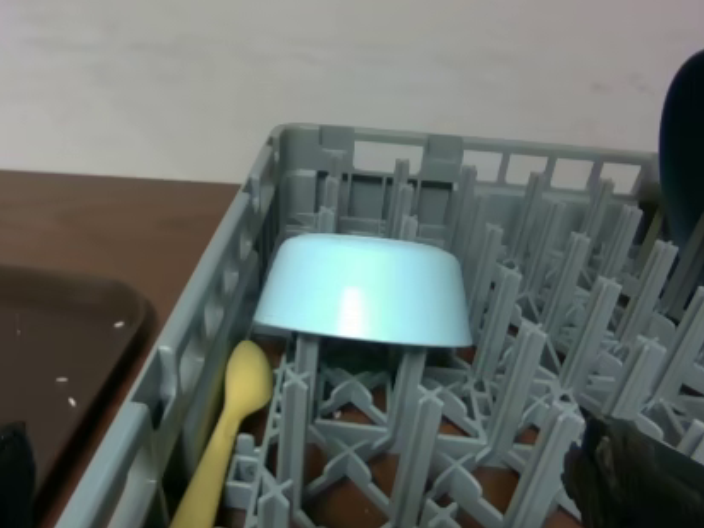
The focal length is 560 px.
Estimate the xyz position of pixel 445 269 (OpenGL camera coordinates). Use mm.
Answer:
(46, -3, -281)

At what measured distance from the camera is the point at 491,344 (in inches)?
13.13

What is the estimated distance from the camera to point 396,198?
0.462 meters

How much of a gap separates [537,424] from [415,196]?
0.236m

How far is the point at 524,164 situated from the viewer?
1.706 ft

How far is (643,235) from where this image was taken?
500mm

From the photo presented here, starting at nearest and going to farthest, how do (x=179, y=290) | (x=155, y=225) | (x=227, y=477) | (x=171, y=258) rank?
(x=227, y=477) < (x=179, y=290) < (x=171, y=258) < (x=155, y=225)

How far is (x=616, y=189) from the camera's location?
0.528 meters

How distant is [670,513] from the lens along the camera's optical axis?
0.079 meters

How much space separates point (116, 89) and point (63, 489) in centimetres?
42.4

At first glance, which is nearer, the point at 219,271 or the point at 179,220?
the point at 219,271

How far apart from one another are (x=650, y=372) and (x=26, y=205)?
53.4cm

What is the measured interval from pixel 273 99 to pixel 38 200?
261mm

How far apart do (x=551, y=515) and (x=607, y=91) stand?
447mm

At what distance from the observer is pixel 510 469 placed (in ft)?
1.010

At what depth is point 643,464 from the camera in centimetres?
8.4

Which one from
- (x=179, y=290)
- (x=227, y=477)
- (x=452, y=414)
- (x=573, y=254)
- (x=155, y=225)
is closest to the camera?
(x=227, y=477)

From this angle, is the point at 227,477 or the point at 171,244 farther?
the point at 171,244

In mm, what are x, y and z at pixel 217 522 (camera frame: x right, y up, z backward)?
(-64, -123, -257)

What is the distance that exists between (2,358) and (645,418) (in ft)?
1.261

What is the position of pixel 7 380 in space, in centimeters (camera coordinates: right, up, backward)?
(-21.0, -7.1, -31.6)

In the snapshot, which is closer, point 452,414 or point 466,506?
point 466,506

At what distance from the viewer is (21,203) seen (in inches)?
20.50
